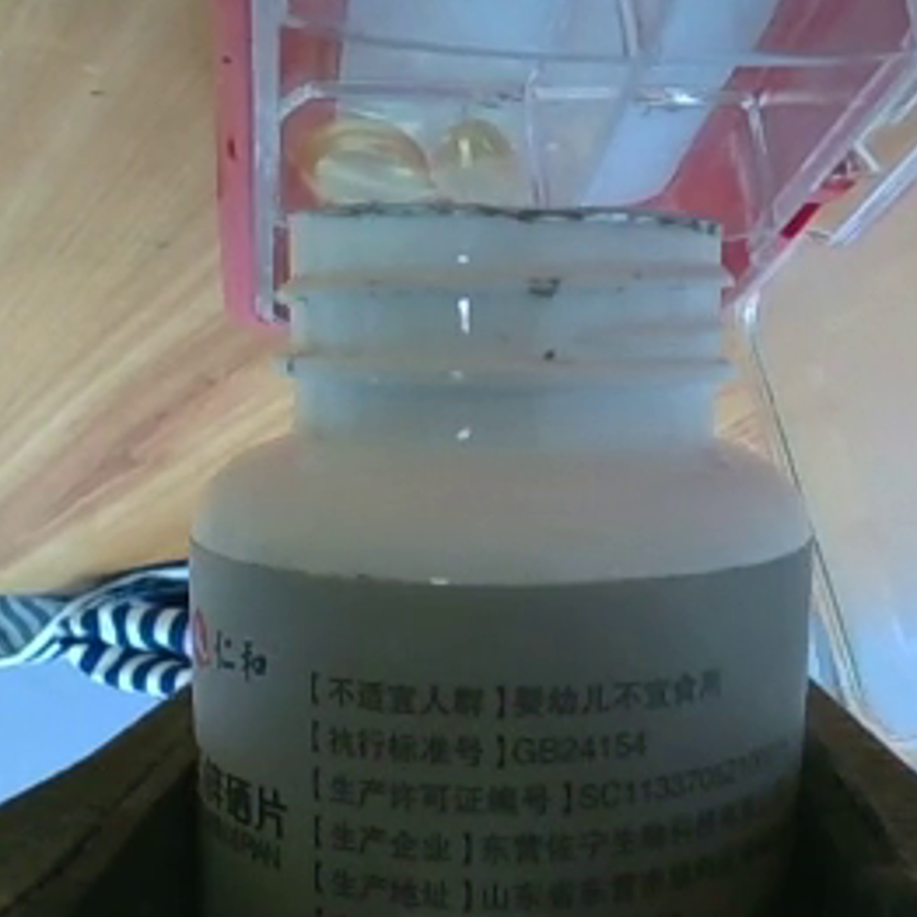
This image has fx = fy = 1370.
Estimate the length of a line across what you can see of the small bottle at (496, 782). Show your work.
Actual size ≈ 4.5 cm
Opposite edges: (201, 782), (796, 782)
Size in the image = 796 − 201 = 595 px
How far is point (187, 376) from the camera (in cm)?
23.6
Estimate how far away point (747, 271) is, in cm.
16.3
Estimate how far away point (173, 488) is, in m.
0.307
